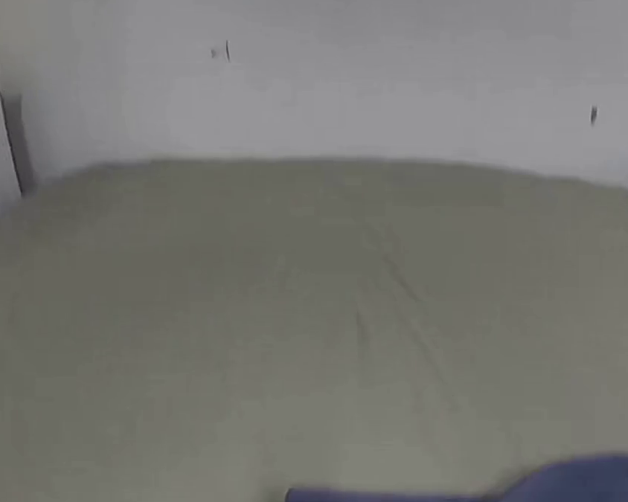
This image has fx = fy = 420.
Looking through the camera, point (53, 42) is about 96 cm away.
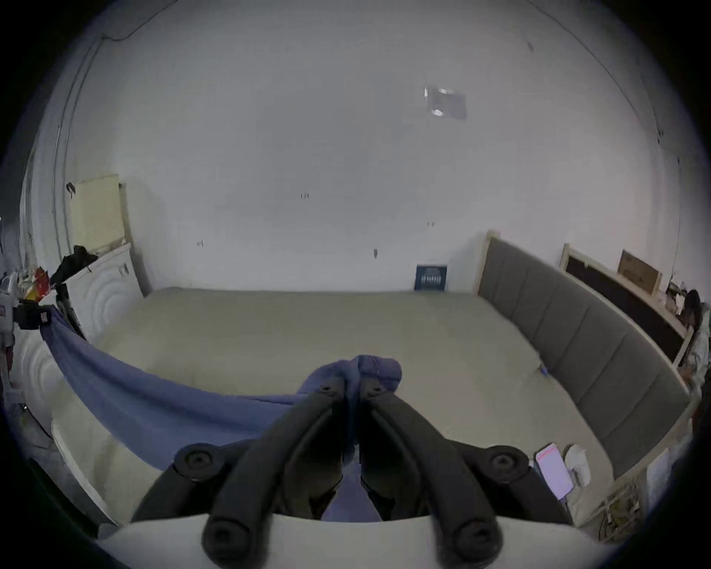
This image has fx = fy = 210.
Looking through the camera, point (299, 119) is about 73 cm away.
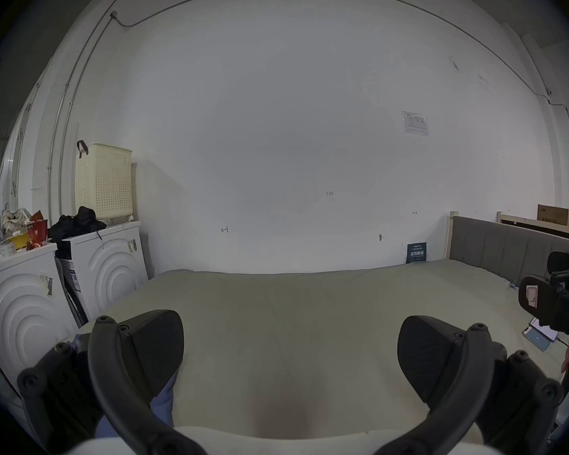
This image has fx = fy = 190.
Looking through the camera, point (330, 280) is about 97 cm away.
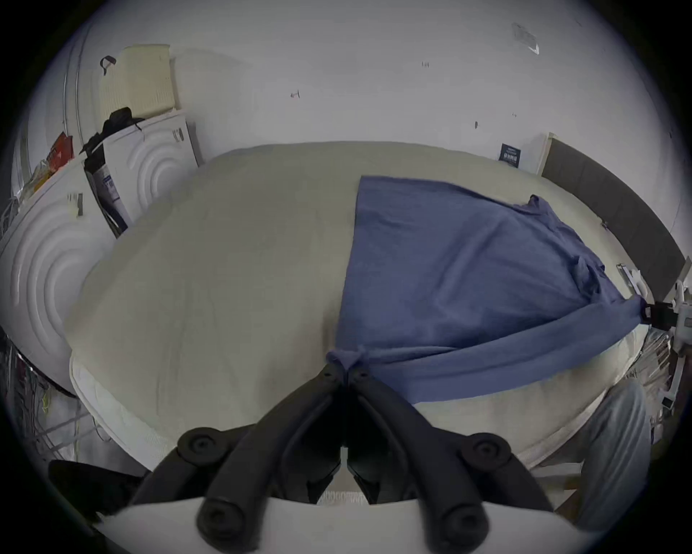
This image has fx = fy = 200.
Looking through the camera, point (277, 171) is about 52 cm away.
